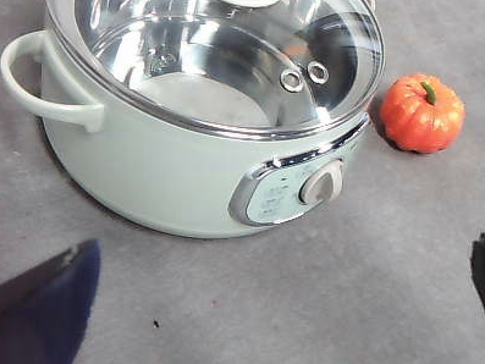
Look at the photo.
**What gripper opening do I need for the pumpkin? (Unit: cm) Roughly is fine. Write numbers in words.**
Eight centimetres.

**Tell me the distance between the camera and the pot. (Unit: cm) Roughly is fine. Write numbers in words.**
Fifty-two centimetres.

**How far apart, point to point, are the pumpkin located at (422, 111) and the lid located at (259, 55)? (Unit: cm) Roughly is fine. Write numbers in words.**
Sixteen centimetres.

